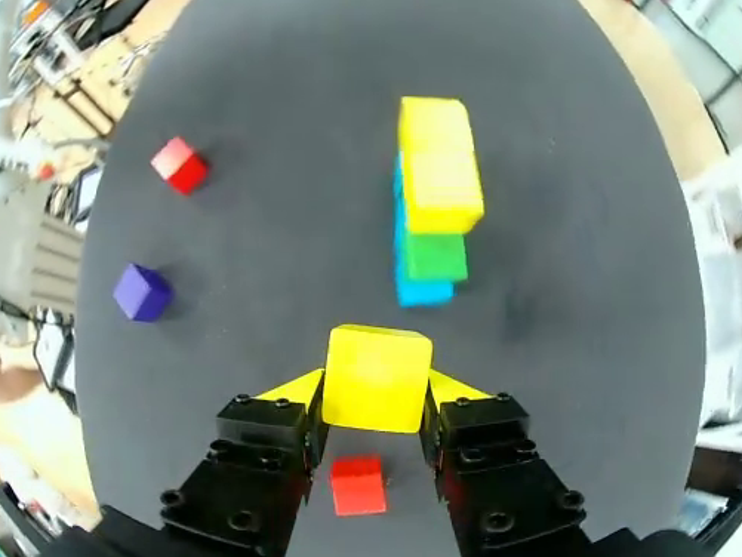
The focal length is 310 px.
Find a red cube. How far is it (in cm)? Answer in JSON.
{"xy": [178, 165], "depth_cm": 18.9}
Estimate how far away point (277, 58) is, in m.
0.253
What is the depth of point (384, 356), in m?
0.086
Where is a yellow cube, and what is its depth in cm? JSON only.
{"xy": [376, 366], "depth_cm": 8.6}
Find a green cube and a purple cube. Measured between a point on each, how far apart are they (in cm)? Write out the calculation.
Green cube: at (436, 258), depth ~ 15.2 cm
Purple cube: at (142, 292), depth ~ 16.6 cm
Gap across the image ~ 19.0 cm
Depth gap = 16.6 - 15.2 = 1.4 cm
Total distance = sqrt(gap across the image**2 + depth gap**2) = sqrt(19.0**2 + 1.4**2) = 19.1 cm
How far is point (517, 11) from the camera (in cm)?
29.8
